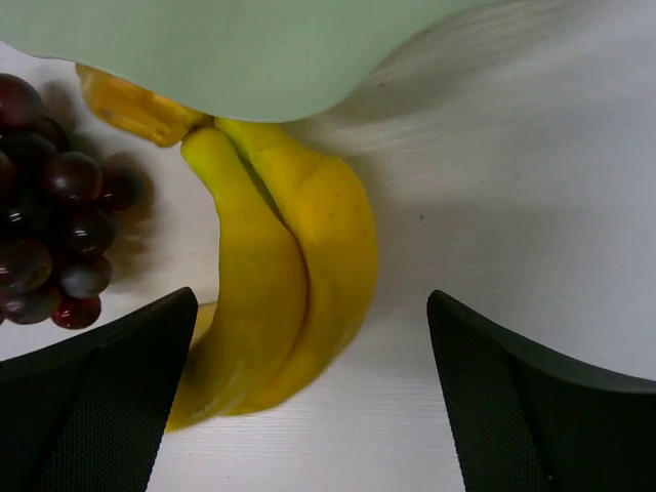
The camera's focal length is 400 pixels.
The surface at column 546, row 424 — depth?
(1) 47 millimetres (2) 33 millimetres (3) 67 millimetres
3
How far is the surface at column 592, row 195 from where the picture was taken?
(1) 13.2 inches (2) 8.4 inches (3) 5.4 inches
3
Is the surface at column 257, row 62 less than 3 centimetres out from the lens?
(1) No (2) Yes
1
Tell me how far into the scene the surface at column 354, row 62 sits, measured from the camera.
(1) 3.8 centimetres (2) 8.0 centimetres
2
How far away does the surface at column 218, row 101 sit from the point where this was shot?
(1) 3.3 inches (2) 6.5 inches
1
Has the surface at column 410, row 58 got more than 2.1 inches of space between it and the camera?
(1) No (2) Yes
2
